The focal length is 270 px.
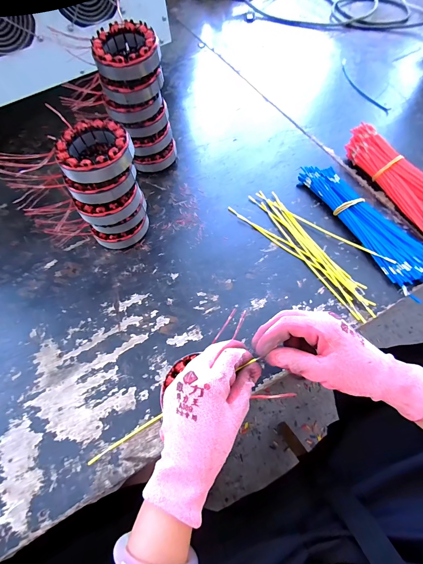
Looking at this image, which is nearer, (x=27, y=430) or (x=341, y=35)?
(x=27, y=430)

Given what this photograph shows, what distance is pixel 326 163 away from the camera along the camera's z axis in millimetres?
469

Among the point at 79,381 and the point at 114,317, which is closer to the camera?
the point at 79,381

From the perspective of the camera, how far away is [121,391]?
33.5 centimetres

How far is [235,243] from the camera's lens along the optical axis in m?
0.421

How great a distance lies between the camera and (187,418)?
24.0 cm

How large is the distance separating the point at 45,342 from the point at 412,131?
2.407 feet

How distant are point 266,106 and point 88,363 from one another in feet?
1.872

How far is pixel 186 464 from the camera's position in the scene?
228mm

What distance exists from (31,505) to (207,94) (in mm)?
734

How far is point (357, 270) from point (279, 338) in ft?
0.630

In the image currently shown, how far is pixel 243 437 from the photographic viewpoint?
79.6cm

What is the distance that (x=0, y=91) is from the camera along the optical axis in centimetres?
49.7

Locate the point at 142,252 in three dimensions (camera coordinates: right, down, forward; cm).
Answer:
(-10.8, -4.6, 42.5)

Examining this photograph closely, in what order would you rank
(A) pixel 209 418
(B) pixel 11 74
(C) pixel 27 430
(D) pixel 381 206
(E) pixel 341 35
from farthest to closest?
(E) pixel 341 35, (B) pixel 11 74, (D) pixel 381 206, (C) pixel 27 430, (A) pixel 209 418

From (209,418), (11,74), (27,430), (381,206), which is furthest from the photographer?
(11,74)

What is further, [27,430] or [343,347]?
[27,430]

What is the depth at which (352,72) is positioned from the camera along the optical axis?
1.954 feet

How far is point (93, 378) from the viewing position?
344 millimetres

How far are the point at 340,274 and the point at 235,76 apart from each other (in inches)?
20.61

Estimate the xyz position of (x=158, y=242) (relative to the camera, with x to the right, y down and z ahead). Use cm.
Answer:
(-8.5, -6.4, 43.2)

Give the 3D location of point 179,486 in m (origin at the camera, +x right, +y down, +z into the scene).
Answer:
(-0.025, 0.165, 0.222)

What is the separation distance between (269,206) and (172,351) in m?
0.276
